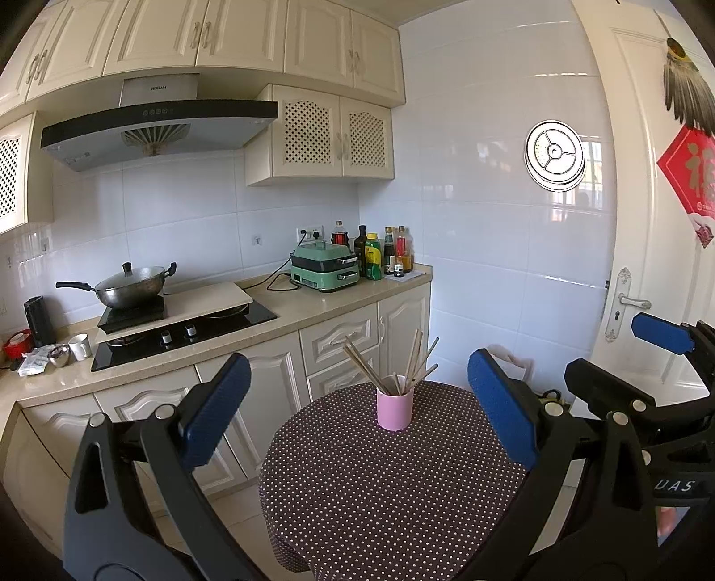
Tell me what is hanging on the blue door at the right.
The door is white, not blue, and a red decoration and a bundle of feathers hang on it.
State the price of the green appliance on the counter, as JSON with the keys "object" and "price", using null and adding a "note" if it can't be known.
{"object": "green appliance", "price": null, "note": "The price can't be told from the photo."}
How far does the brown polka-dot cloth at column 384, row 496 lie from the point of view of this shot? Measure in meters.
0.373 m
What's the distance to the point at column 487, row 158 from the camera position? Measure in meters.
1.075 m
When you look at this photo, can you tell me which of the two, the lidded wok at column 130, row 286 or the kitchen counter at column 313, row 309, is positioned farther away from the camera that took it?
The kitchen counter
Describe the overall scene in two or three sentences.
This is a kitchen with cream cabinets, white tiled walls and a counter running along the wall under a range hood. Cookware, a green appliance and several bottles sit on the counter, while a round table in front has a patterned cloth and a container of sticks on it. Black gripper jaws with blue pads reach in from the bottom and right of the view.
